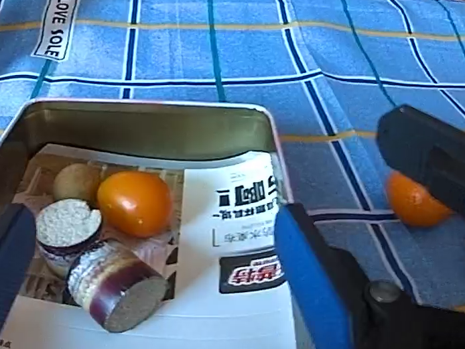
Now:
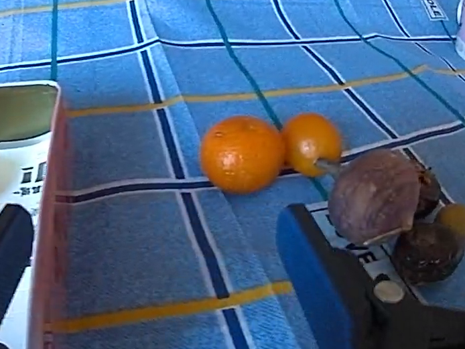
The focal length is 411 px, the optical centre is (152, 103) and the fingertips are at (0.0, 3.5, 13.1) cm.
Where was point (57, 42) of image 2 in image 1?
[219, 63]
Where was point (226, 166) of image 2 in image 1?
[417, 201]
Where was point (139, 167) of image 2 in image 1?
[330, 198]
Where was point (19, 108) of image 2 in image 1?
[215, 129]
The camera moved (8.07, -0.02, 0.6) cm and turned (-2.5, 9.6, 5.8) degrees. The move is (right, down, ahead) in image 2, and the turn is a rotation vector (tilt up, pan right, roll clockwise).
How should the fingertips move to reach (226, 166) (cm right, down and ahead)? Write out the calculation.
Match in image 1: (417, 201)
Lens distortion: too large to triangulate
Depth ≈ 20.9 cm
Right of the camera = (x - centre x) · depth / focal length = (226 - 152) · 20.9 / 411 = 3.8 cm
Down from the camera = (y - centre y) · depth / focal length = (166 - 103) · 20.9 / 411 = 3.2 cm
From the fingertips = (right, down, depth) - fingertips = (3.8, 3.2, 20.9) - (0.0, 3.5, 13.1) = (3.8, -0.3, 7.8) cm
Is that point where the fingertips would close? no
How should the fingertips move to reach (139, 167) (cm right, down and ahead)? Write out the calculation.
Match in image 1: (330, 198)
Lens distortion: too large to triangulate
Depth ≈ 24.0 cm
Right of the camera = (x - centre x) · depth / focal length = (139 - 152) · 24.0 / 411 = -0.8 cm
Down from the camera = (y - centre y) · depth / focal length = (167 - 103) · 24.0 / 411 = 3.7 cm
From the fingertips = (right, down, depth) - fingertips = (-0.8, 3.7, 24.0) - (0.0, 3.5, 13.1) = (-0.8, 0.2, 10.9) cm
Is that point where the fingertips would close? no
